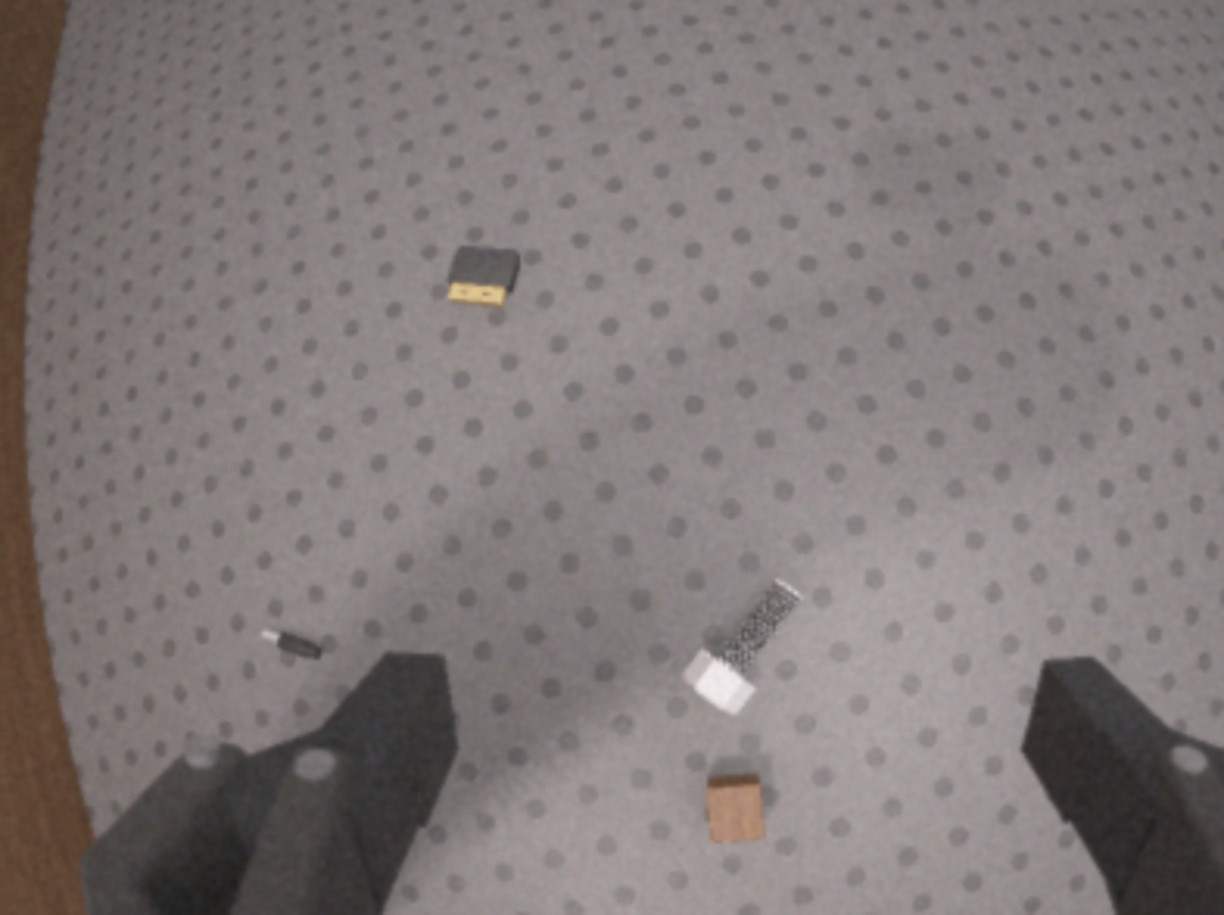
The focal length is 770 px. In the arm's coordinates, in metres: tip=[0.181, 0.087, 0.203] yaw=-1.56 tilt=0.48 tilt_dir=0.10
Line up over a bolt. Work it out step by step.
Bolt: at (727, 670)
Spot straight below the gripper: (728, 655)
Error right in the picture ≈ 0.000 m
Error up in the picture ≈ -0.006 m
Picture right, in the arm's axes = (cos(yaw), sin(yaw)) = (cos(-1.56), sin(-1.56)) = (0.011, -1.000)
Picture up, in the arm's axes = (-sin(yaw), cos(yaw)) = (1.000, 0.011)
Move = error right × picture right + error up × picture up = 0.000 × (0.011, -1.000) + (-0.006) × (1.000, 0.011) = (-0.006, 0.000) m
Goal = tip + move = (0.181, 0.087) + (-0.006, 0.000) = (0.175, 0.087) m
Length of the move = √((-0.006)² + 0.000²) = 0.006 m
Lined up before moving (within 0.02 m)? 0.006 < 0.02, so yes
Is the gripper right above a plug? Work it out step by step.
Plug: at (294, 645)
Spot straight below the gripper: (728, 655)
Error right in the picture ≈ -0.208 m
Error up in the picture ≈ -0.006 m
Picture right, in the arm's axes = (cos(yaw), sin(yaw)) = (cos(-1.56), sin(-1.56)) = (0.011, -1.000)
Picture up, in the arm's axes = (-sin(yaw), cos(yaw)) = (1.000, 0.011)
Move = error right × picture right + error up × picture up = -0.208 × (0.011, -1.000) + (-0.006) × (1.000, 0.011) = (-0.008, 0.208) m
Goal = tip + move = (0.181, 0.087) + (-0.008, 0.208) = (0.173, 0.295) m
Length of the move = √((-0.008)² + 0.208²) = 0.208 m
Lined up (within 0.02 m)? 0.208 ≥ 0.02, so no
